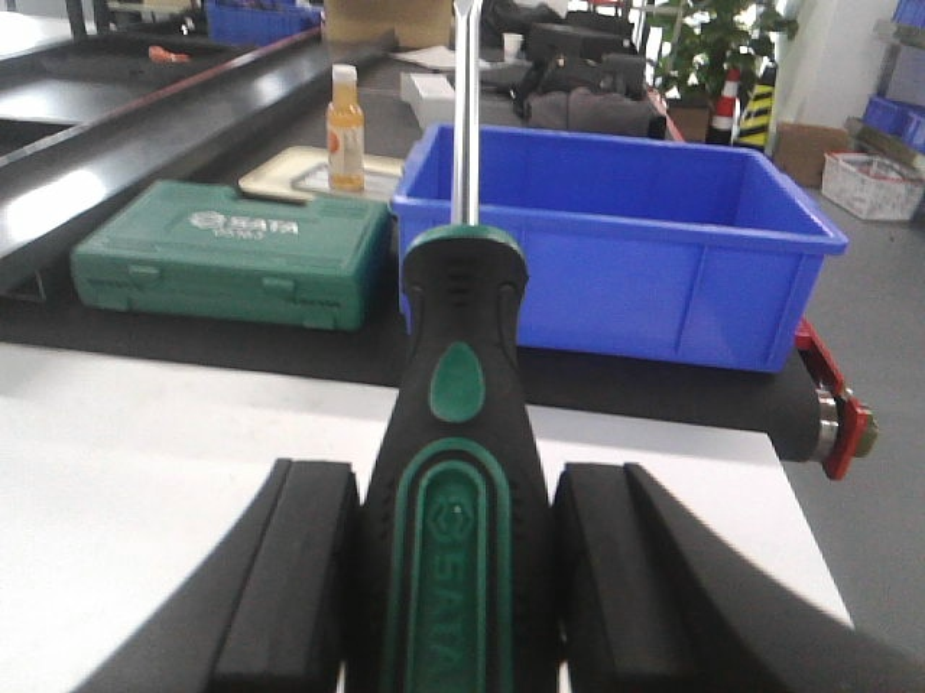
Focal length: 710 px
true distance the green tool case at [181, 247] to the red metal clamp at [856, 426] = 79.0 centimetres.
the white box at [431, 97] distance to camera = 165.9 centimetres.
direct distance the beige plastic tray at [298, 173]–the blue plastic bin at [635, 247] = 76.5 centimetres.
